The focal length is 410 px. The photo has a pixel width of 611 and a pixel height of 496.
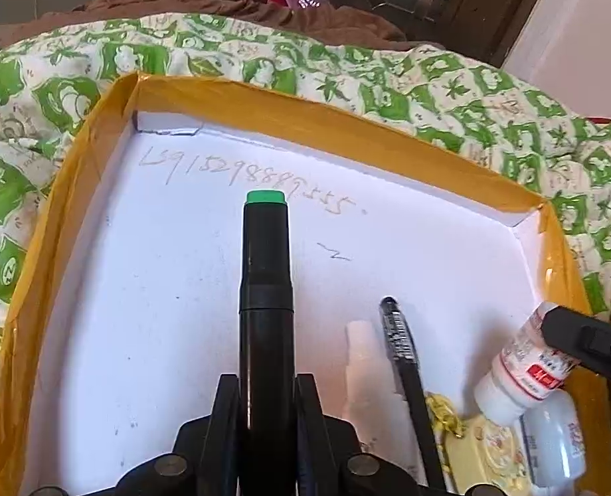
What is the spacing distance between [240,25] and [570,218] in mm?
375

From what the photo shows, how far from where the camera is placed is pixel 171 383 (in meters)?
0.158

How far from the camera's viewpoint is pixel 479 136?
12.21 inches

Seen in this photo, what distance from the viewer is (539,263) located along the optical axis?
284 mm

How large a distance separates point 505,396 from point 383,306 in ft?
0.265

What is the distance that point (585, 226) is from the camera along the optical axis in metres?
0.299

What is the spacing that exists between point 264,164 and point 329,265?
74 mm

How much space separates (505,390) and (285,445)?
0.136 metres

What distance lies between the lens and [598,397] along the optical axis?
205mm

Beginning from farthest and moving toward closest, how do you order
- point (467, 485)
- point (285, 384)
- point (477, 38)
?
1. point (477, 38)
2. point (467, 485)
3. point (285, 384)

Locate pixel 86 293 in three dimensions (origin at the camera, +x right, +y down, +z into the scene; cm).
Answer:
(-9.8, 1.9, 16.4)

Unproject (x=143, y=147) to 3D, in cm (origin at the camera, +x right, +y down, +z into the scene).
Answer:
(-9.2, -6.0, 21.9)

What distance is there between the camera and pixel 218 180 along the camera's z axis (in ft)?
0.740

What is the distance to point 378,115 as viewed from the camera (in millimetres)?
279

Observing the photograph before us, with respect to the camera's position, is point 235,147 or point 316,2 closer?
point 235,147

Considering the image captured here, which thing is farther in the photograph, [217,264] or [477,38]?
[477,38]

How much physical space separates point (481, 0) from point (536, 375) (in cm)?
105.6

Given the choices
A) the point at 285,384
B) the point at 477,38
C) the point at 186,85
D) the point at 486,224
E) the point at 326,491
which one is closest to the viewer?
the point at 326,491

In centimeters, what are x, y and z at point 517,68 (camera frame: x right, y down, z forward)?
(61.0, -51.6, 97.8)

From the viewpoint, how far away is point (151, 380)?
0.156 metres

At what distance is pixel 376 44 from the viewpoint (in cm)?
47.1

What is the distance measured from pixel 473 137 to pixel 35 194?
308 millimetres

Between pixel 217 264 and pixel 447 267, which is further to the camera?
pixel 447 267
